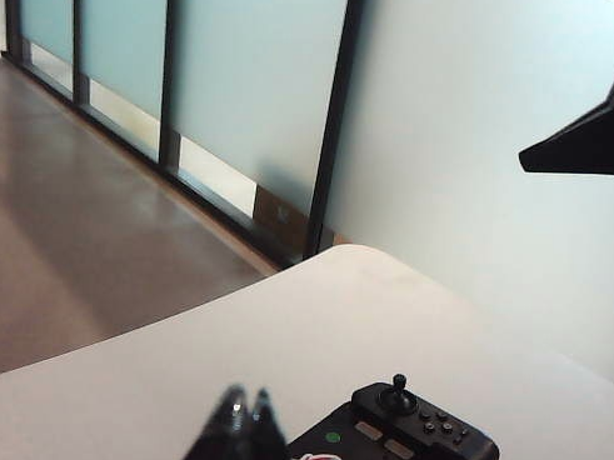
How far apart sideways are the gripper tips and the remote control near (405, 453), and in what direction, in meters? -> 0.077 meters right or so.
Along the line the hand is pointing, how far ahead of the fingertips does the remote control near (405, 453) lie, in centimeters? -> 18.6 centimeters along the approach axis.
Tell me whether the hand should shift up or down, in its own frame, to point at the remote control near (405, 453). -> Move down.
